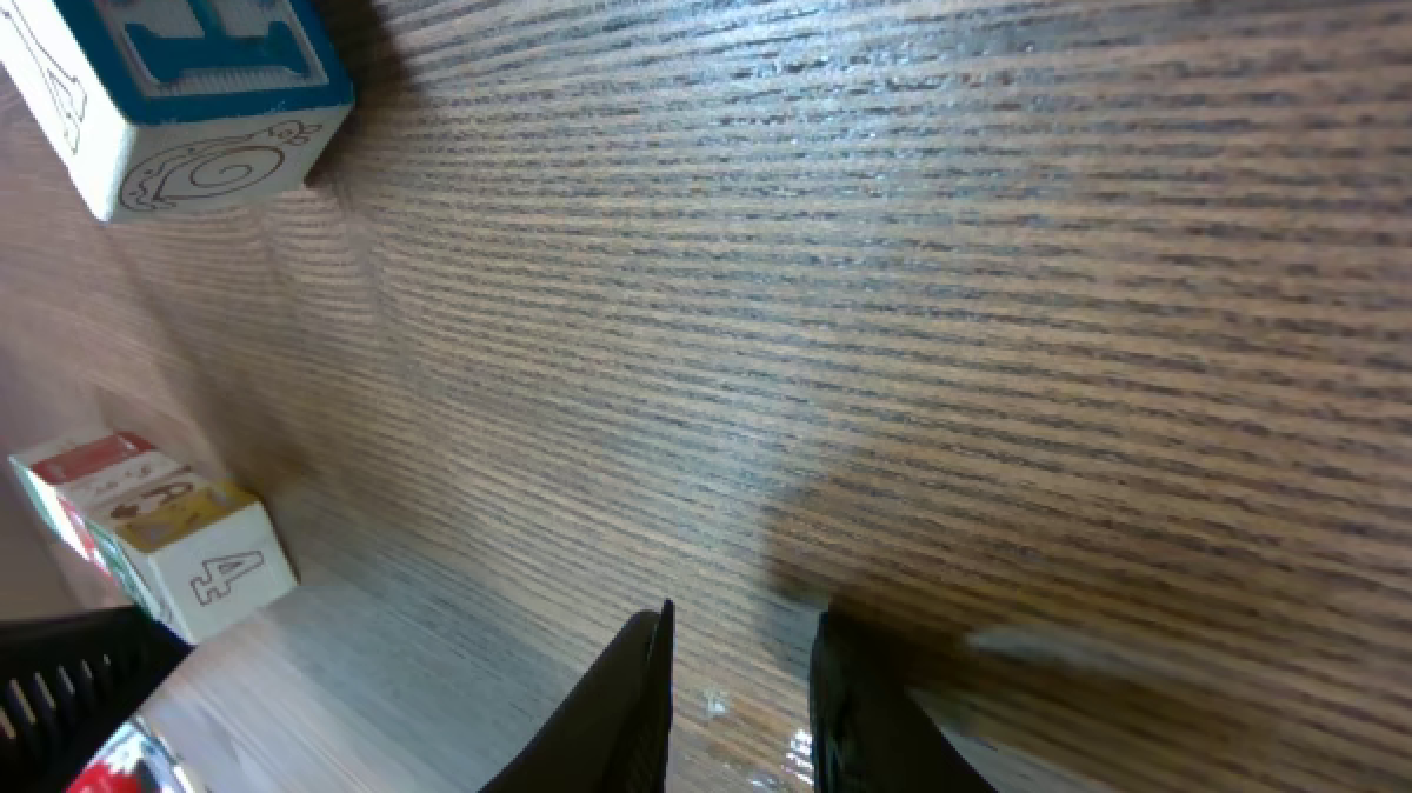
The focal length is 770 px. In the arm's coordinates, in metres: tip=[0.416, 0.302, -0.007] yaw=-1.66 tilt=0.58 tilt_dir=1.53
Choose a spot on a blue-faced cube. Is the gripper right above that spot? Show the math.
Blue-faced cube: pixel (180, 78)
Where the gripper would land: (776, 610)
Offset right in the picture: about -0.076 m
Offset up in the picture: about 0.063 m
Picture right, in the arm's axes = (cos(yaw), sin(yaw)) = (cos(-1.66), sin(-1.66)) = (-0.089, -0.996)
Picture up, in the arm's axes = (-sin(yaw), cos(yaw)) = (0.996, -0.089)
Move = offset right * picture right + offset up * picture up = -0.076 * (-0.089, -0.996) + 0.063 * (0.996, -0.089) = (0.070, 0.070) m
Target = tip + move = (0.416, 0.302) + (0.070, 0.070) = (0.486, 0.372) m
Distance to move = sqrt(0.070^2 + 0.070^2) = 0.099 m
Lined up (within 0.02 m)? 0.099 >= 0.02, so no
